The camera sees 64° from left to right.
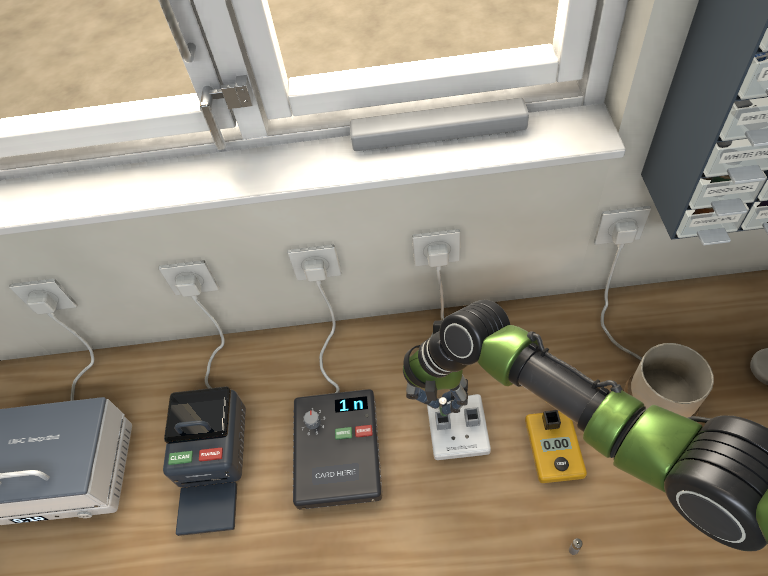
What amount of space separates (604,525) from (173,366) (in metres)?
0.852

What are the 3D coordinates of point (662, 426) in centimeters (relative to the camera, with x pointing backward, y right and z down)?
(-66.6, 30.0, 14.9)

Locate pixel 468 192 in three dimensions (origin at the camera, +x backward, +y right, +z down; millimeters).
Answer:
(-1004, 137, -155)

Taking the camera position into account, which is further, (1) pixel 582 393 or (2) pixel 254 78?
(2) pixel 254 78

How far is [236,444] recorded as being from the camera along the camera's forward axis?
108.1 cm

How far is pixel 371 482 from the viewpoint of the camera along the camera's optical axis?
3.409 feet

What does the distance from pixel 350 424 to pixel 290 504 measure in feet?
0.554

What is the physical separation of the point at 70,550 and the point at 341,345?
0.590 m

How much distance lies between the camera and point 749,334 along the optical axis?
3.840ft

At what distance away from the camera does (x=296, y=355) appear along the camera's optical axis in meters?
1.237

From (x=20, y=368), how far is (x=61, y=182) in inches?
20.26

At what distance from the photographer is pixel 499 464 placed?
1072mm

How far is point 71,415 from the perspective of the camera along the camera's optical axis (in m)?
1.068

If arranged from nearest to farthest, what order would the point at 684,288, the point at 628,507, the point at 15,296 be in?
the point at 628,507, the point at 15,296, the point at 684,288

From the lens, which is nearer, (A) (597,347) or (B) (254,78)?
(B) (254,78)

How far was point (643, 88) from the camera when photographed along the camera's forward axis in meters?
0.864

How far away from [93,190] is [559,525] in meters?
0.912

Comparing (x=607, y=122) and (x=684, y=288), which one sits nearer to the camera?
(x=607, y=122)

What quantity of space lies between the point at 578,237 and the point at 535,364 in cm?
43.2

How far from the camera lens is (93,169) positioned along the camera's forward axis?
3.237ft

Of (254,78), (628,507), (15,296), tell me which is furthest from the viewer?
(15,296)

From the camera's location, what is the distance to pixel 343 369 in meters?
1.209

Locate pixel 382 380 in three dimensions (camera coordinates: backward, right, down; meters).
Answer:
(-1.187, -0.003, 0.178)
